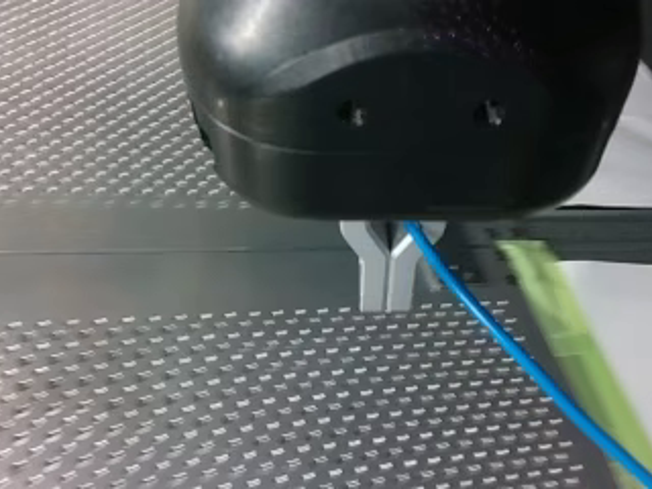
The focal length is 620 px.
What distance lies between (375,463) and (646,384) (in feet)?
0.917

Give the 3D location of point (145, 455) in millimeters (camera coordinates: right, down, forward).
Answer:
(-125, 146, 430)

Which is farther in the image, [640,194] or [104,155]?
[640,194]

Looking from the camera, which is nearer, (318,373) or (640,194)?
(318,373)

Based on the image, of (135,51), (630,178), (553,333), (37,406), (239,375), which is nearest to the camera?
(37,406)

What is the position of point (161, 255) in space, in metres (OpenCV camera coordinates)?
(-0.142, 0.010, 0.539)

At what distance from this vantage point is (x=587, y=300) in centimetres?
61.3

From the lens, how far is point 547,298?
0.602 meters

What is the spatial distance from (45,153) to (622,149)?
2.220ft

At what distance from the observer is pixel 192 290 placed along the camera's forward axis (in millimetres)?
524

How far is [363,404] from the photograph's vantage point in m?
0.489

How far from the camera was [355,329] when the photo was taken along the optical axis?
53.4 cm

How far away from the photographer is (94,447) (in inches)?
16.81

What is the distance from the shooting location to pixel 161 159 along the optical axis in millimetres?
611

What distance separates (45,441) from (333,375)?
213 millimetres

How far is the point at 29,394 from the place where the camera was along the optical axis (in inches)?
17.31

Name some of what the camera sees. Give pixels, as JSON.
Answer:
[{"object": "cable", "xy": [526, 363]}]

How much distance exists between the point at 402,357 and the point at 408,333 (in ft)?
0.088
